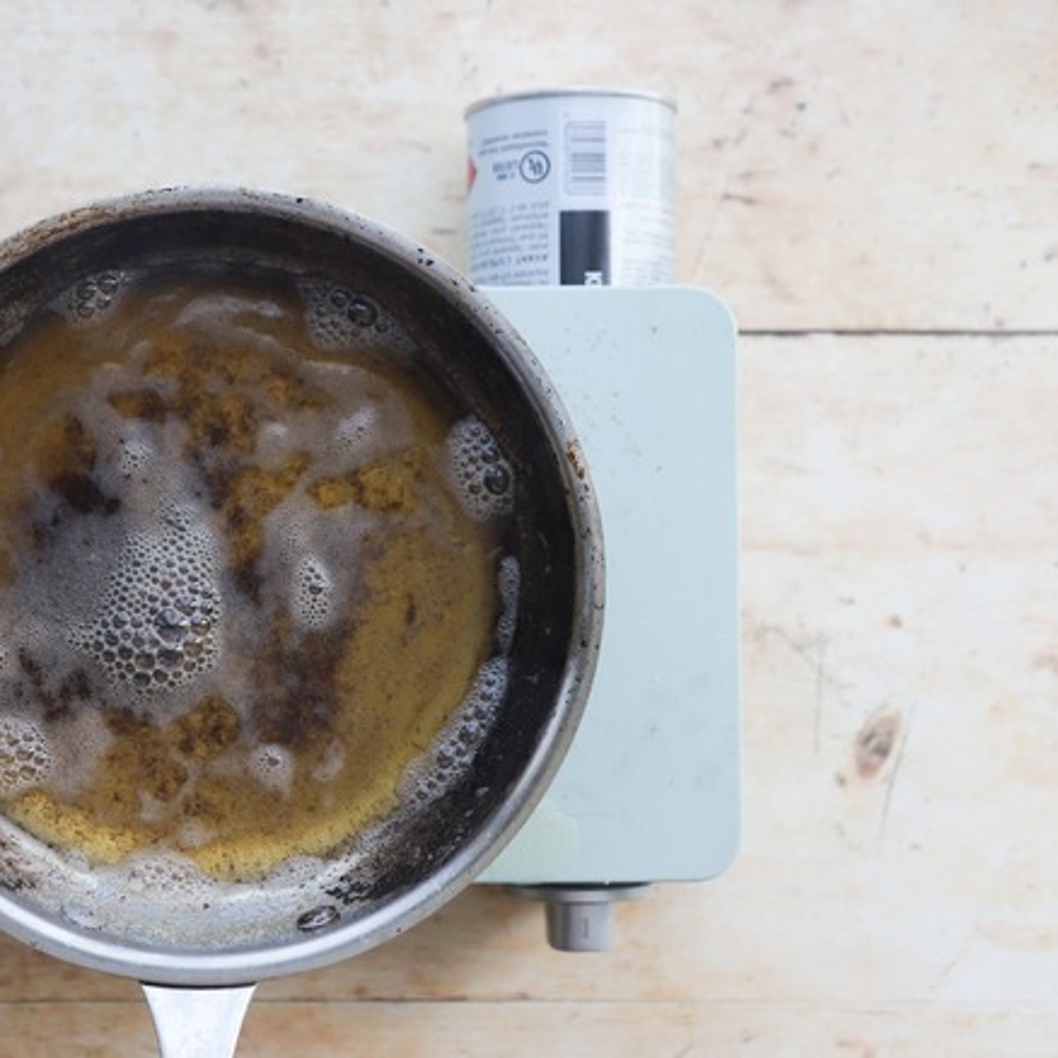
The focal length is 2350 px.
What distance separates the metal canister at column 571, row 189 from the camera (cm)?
Maybe 76.3 cm.
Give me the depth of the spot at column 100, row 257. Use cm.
It's 72.1 cm away.
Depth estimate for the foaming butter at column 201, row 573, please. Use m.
I'd estimate 0.729 m.
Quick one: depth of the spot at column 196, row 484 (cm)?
Around 73.1 cm.
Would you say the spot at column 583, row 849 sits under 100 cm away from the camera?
Yes
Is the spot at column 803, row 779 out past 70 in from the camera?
No
